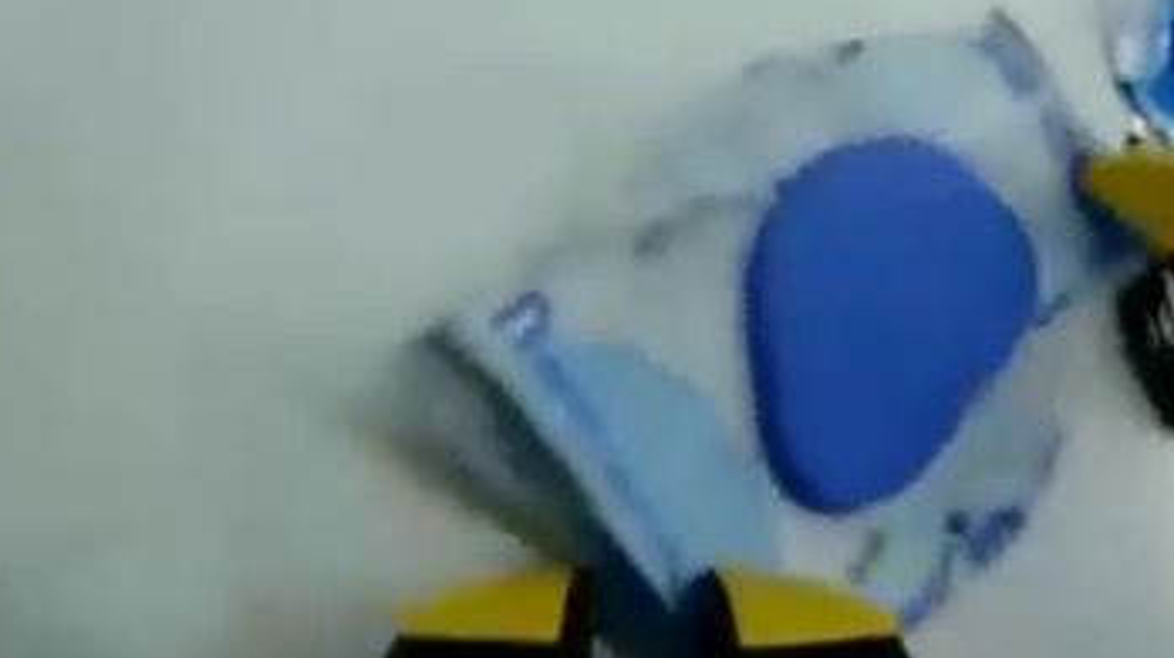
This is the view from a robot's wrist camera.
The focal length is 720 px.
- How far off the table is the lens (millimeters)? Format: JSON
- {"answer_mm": 126}
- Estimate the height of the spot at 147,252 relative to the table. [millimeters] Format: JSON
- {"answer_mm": 0}
